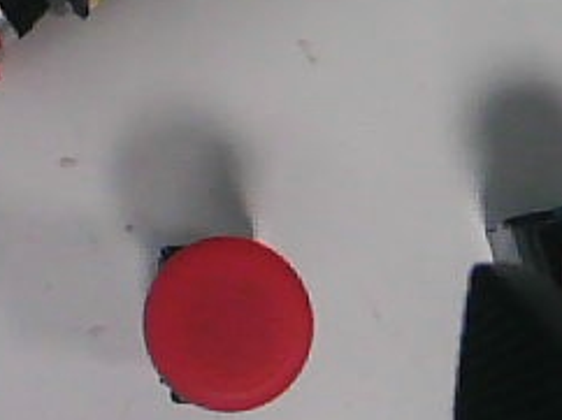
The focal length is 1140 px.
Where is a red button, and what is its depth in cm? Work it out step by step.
Location: (228, 316)
Endpoints: (228, 237), (228, 409)
Apparent span = 409 − 237 = 172 px
Actual span ≈ 3.8 cm
Distance = focal length × actual span ÷ apparent span = 1140 × 3.8 ÷ 172 = 25.2 cm
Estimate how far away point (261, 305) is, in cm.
26.0
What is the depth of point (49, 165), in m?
0.336
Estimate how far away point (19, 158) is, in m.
0.336
